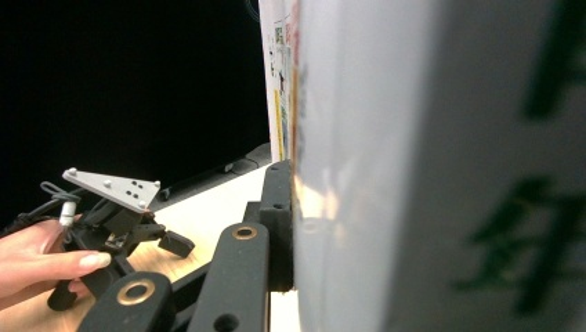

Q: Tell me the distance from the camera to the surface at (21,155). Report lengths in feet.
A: 3ft
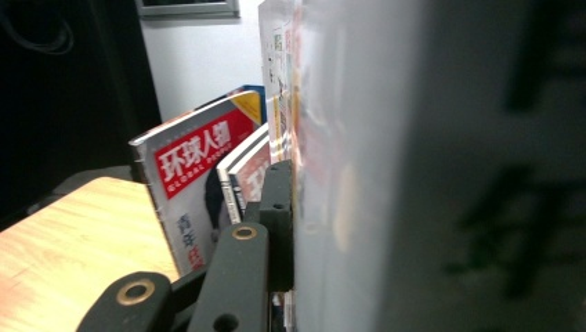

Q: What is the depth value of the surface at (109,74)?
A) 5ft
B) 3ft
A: A
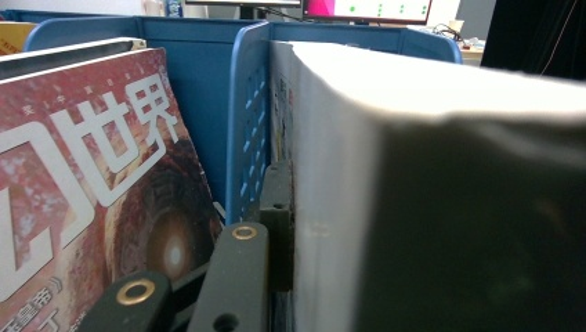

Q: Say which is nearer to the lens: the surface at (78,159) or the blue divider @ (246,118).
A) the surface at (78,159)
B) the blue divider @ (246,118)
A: A
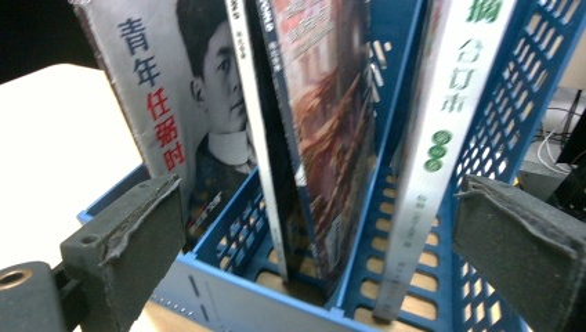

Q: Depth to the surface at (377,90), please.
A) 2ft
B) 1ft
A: B
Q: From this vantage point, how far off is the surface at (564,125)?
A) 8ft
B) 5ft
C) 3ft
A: B
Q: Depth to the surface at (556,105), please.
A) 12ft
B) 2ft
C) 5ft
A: C
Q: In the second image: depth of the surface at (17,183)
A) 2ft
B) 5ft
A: B
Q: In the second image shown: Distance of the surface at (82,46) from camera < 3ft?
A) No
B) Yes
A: A
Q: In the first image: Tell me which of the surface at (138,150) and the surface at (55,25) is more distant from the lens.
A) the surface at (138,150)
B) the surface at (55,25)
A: A
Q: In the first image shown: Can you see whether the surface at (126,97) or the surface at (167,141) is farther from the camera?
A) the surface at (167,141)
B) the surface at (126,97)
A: A
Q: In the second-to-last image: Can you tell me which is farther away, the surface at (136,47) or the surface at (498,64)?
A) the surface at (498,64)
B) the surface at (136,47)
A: A
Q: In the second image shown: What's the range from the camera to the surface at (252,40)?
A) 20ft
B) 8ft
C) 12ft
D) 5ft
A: D
